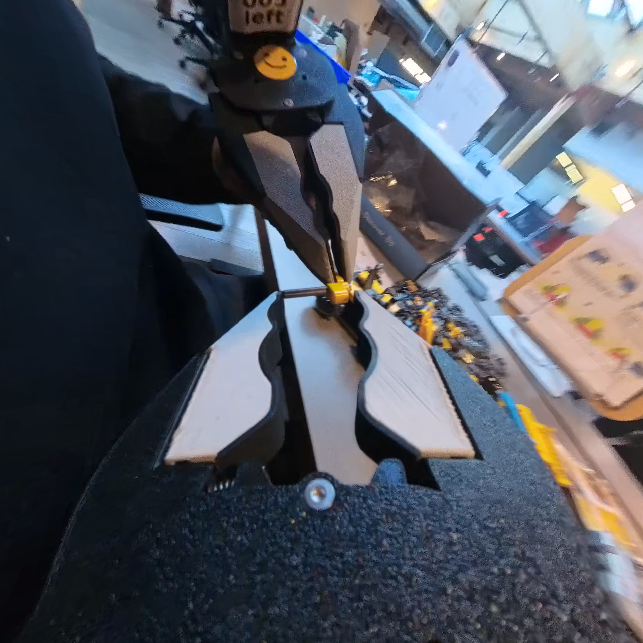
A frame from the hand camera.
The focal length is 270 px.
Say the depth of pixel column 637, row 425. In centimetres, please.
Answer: 130.5 centimetres
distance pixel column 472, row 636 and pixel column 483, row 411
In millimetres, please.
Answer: 47 millimetres
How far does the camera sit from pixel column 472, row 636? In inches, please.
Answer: 1.4 inches
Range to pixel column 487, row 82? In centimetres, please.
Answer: 266.2 centimetres
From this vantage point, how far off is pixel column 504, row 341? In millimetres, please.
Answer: 647 millimetres
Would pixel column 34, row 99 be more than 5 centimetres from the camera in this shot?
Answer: Yes
